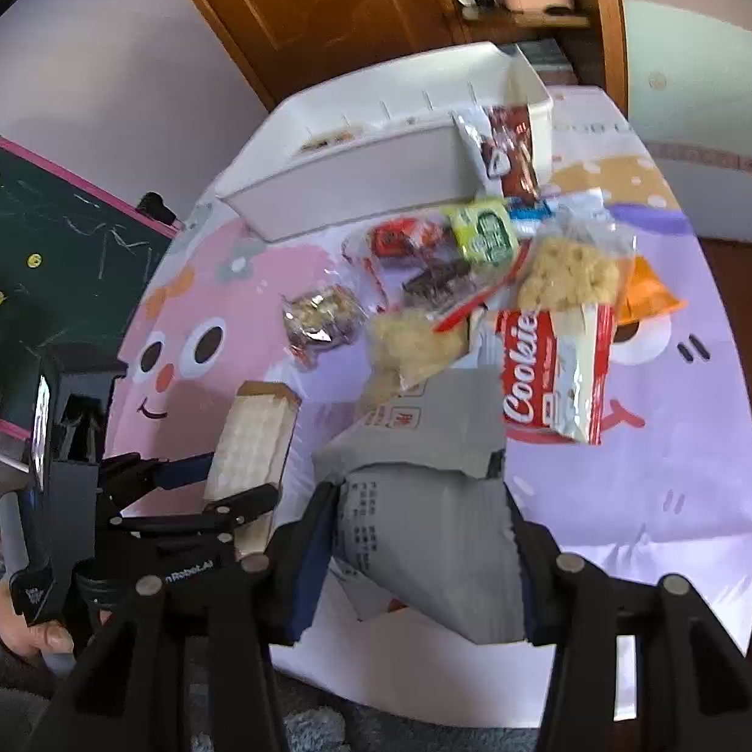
Question: Teleop here, how wide is the nut packet at 321,322 so I can set the jaws?
Answer: 5.6cm

Question: The nut packet at 321,322 to the puffy grey packet at 428,462, how far?
Answer: 17.0cm

Question: what is distance between the white tray at 361,169 and the green packet at 483,231
Answer: 11.8cm

Question: Which is closer to the camera if you compare the white tray and the dark packet at 508,151?
Answer: The dark packet

